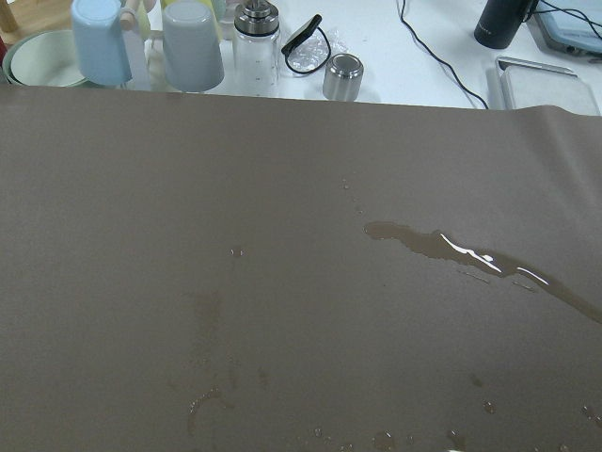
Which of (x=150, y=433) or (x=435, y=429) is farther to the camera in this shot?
(x=435, y=429)

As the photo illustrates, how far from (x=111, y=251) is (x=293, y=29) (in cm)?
56.4

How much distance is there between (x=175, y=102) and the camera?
488 mm

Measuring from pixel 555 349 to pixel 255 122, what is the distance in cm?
36.3

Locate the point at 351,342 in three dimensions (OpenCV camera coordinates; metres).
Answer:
(0.040, 0.092, 0.354)

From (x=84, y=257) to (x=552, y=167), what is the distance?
0.49 metres

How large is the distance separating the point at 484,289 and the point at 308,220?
0.17 m

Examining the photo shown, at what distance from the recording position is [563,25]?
2.695 feet

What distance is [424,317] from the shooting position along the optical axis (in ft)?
1.23

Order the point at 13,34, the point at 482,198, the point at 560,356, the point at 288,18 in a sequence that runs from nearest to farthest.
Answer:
the point at 560,356 < the point at 482,198 < the point at 13,34 < the point at 288,18

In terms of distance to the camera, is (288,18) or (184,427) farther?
(288,18)

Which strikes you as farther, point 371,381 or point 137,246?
point 137,246

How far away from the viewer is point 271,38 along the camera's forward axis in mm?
511

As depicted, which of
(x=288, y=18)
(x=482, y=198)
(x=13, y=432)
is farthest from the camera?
(x=288, y=18)

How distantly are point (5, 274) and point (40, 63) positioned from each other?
0.37 m

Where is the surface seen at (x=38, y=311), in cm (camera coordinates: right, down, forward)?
(-20.6, 6.5, 34.2)

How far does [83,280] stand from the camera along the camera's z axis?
1.182ft

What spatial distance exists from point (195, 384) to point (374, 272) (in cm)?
17.7

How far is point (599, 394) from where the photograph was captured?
0.35 metres

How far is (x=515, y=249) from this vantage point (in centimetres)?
42.5

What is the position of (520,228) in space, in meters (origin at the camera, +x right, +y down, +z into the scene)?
(0.220, 0.000, 0.439)

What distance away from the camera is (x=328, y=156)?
0.47m

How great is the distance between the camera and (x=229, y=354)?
0.34 metres
